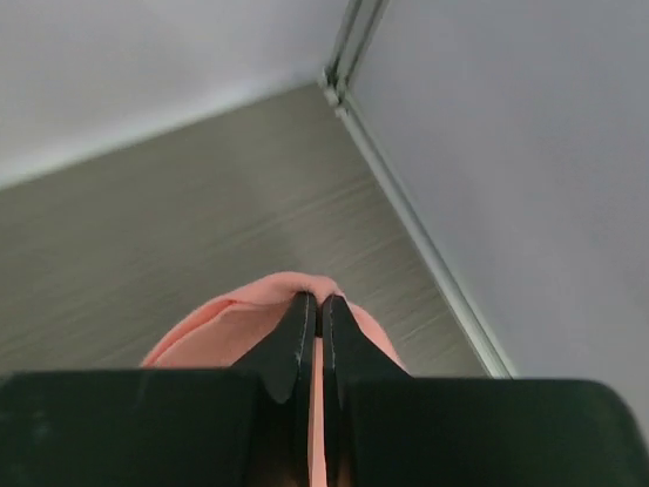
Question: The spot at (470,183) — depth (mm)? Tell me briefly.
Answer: Looks like 488 mm.

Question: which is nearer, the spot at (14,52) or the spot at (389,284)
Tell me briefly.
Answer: The spot at (14,52), I think.

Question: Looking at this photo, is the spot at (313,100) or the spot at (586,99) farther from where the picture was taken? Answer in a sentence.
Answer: The spot at (313,100) is further.

